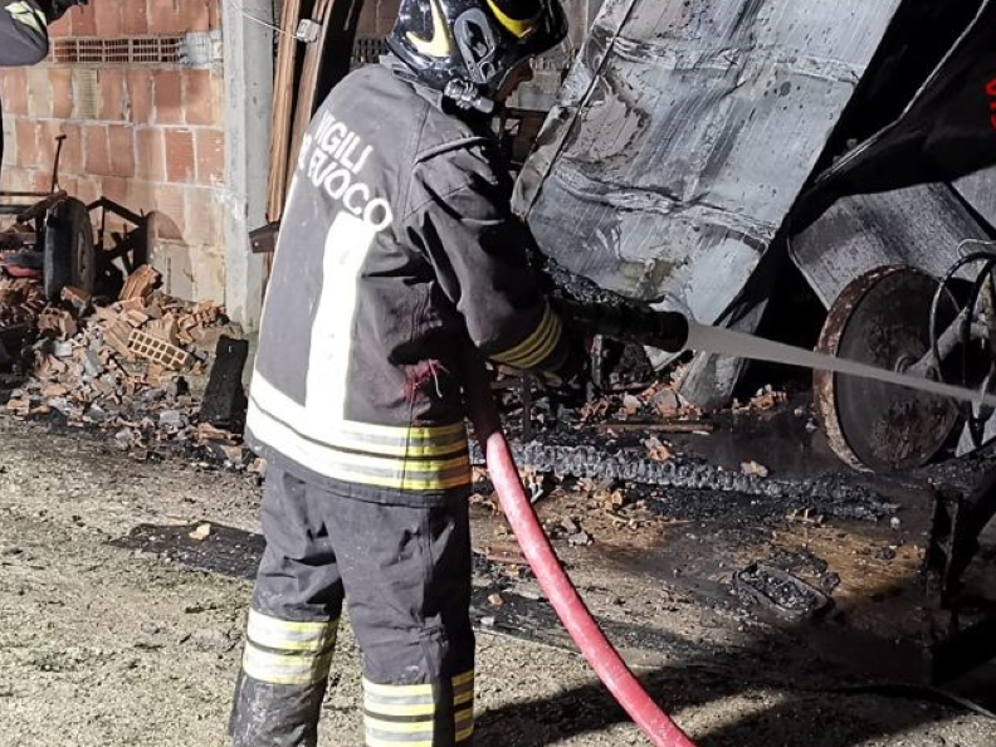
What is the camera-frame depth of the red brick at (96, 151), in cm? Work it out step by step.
Edge pixels: (96, 121), (98, 175)
Actual size parallel to the image plane ~ 33.1 cm
Size in the image = sqrt((98 - 96)**2 + (175 - 121)**2) = 54 px
Focal length ~ 1350 px
Depth = focal length * actual size / size in the image = 1350 * 33.1 / 54 = 827.5 cm
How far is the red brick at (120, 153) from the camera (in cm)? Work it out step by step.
Edge pixels: (116, 124), (124, 176)
Actual size parallel to the image plane ~ 31.6 cm
Size in the image = sqrt((124 - 116)**2 + (176 - 124)**2) = 53 px
Depth = focal length * actual size / size in the image = 1350 * 31.6 / 53 = 804.9 cm
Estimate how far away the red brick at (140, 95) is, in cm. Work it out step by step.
Edge pixels: (142, 67), (142, 122)
Actual size parallel to the image plane ~ 32.3 cm
Size in the image = 122 - 67 = 55 px
Depth = focal length * actual size / size in the image = 1350 * 32.3 / 55 = 792.8 cm
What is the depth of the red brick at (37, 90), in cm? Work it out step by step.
Edge pixels: (41, 64), (43, 118)
Actual size parallel to the image plane ~ 34.7 cm
Size in the image = sqrt((43 - 41)**2 + (118 - 64)**2) = 54 px
Depth = focal length * actual size / size in the image = 1350 * 34.7 / 54 = 867.5 cm
